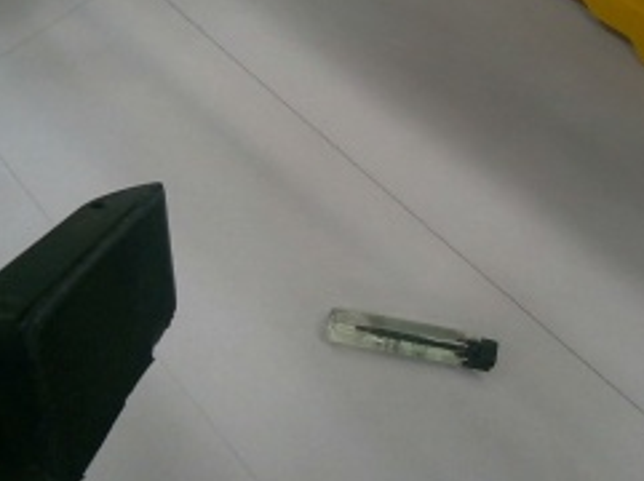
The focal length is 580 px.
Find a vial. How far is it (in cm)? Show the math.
Location: (359, 330)
Edge pixels: (326, 323), (494, 354)
Apparent size = √((494 − 326)² + (354 − 323)²) = 171 px
Real size ≈ 5.2 cm
Distance = focal length × real size ÷ apparent size = 580 × 5.2 ÷ 171 = 17.6 cm
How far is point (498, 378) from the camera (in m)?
0.178
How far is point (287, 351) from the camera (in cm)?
18.5
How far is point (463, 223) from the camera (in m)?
0.201
